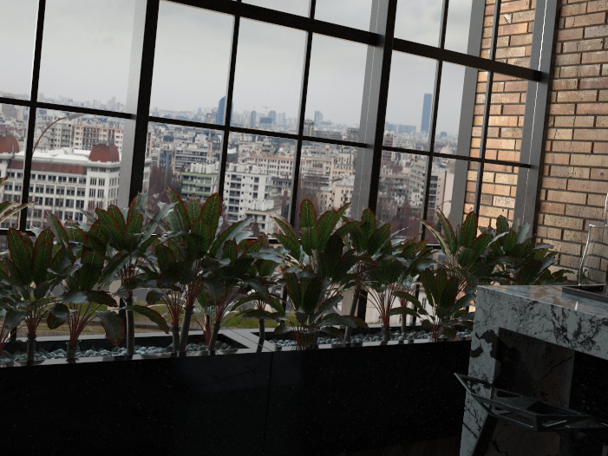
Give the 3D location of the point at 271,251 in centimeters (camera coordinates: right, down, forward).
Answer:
(-13, 9, 310)

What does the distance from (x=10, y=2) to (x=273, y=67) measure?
1.16 metres

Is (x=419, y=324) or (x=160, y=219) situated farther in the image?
(x=419, y=324)

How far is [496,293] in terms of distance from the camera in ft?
7.13

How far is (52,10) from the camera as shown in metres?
3.03

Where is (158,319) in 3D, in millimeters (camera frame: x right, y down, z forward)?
(-512, 321, 2748)

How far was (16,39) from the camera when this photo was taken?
2.97 meters

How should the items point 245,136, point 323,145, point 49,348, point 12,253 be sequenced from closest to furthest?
point 12,253
point 49,348
point 245,136
point 323,145

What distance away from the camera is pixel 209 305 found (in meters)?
3.21

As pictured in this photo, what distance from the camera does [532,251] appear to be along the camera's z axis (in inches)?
152

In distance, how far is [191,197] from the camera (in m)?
3.17

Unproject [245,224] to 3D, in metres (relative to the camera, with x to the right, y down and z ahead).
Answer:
(-0.23, -0.02, 3.04)

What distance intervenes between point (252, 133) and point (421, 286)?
1129mm

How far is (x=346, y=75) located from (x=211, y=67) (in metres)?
0.73

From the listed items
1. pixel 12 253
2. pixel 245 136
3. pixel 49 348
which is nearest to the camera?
pixel 12 253

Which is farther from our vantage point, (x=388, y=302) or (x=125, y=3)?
(x=388, y=302)

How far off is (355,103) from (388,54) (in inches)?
11.7

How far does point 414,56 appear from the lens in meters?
3.99

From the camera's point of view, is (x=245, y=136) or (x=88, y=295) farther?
(x=245, y=136)

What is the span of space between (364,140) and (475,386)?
1.90 meters

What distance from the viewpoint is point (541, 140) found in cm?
447

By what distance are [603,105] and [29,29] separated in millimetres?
2942

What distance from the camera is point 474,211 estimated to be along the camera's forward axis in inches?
171
